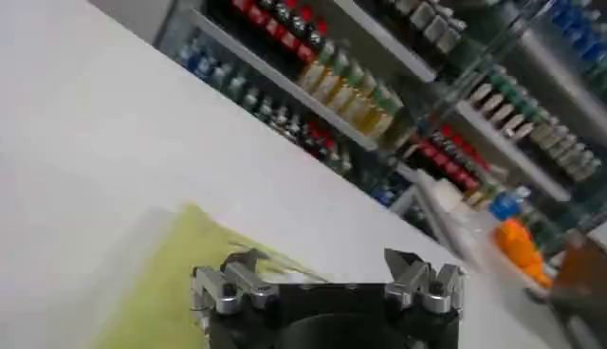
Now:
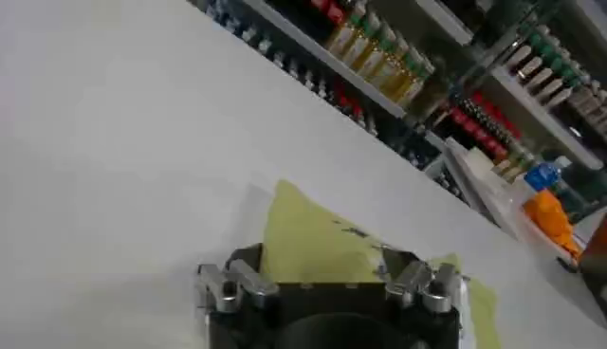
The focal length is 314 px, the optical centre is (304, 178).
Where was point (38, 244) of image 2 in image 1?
out of view
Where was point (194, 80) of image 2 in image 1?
[119, 106]
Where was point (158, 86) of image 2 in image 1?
[71, 110]
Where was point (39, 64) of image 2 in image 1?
out of view
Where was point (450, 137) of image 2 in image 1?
[420, 169]
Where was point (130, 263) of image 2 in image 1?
out of view
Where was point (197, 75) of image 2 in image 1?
[124, 101]
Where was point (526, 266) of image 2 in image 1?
[485, 297]
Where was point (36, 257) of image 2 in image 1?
out of view
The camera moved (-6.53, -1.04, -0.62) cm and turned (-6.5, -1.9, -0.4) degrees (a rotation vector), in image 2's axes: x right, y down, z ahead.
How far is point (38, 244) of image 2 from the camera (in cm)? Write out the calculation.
In image 1: out of view, so can't triangulate
Depth by eye: about 14.4 cm
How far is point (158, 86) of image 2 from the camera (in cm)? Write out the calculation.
In image 1: (71, 110)
Lens distortion: small
Without the rotation = (71, 110) rotated by (6.5, 1.9, 0.4) degrees = (80, 72)
Parallax in x = 80 - 158 = -78 px
Pixels from centre = 80 - 304 = -224 px
Depth = (focal length * move right - pixels from centre * move ahead) / parallax = (314 * (-6.53) - (-224) * (-0.62)) / (-78) = (-2050.42 - 138.88) / (-78) = -2189.3 / (-78) = 28.1 cm
